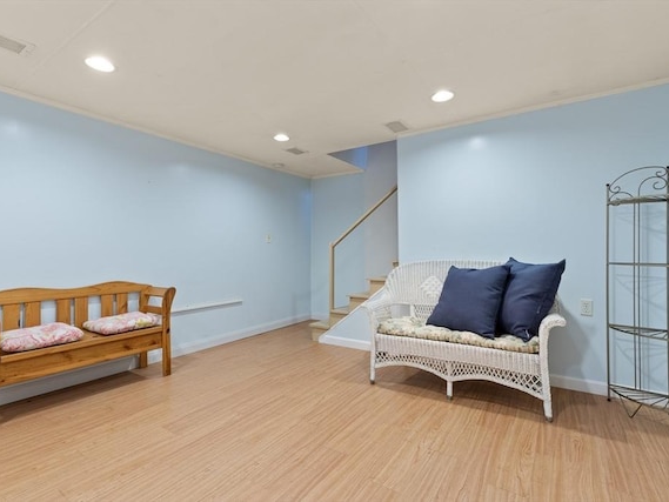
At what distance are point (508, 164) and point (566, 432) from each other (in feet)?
6.64

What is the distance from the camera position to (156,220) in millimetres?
3365

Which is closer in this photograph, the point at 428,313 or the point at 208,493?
the point at 208,493

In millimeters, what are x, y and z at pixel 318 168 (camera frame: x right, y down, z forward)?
(-239, -1172, 4922)

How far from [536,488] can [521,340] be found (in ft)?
3.11

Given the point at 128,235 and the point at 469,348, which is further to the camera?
the point at 128,235

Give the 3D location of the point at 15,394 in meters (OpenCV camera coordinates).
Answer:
(-2.29, 1.03, 2.43)

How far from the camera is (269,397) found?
250cm

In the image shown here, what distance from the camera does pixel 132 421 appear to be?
2.14m

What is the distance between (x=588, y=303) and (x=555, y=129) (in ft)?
4.52

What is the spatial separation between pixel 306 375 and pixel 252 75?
236 centimetres

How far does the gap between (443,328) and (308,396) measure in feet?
3.68

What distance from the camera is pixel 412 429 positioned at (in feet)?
6.78

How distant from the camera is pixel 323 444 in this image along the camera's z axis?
1.89m

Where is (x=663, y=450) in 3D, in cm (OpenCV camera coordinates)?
(171, 104, 184)

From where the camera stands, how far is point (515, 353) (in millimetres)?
2252

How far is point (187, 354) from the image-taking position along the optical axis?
11.8 feet

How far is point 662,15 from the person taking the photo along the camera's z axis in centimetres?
178

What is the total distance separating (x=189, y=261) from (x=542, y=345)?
3.25 m

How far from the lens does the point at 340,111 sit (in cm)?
291

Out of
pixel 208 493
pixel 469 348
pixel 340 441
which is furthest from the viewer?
pixel 469 348

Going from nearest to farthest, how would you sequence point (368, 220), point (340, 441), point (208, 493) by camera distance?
point (208, 493) → point (340, 441) → point (368, 220)

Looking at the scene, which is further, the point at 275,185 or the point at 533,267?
the point at 275,185
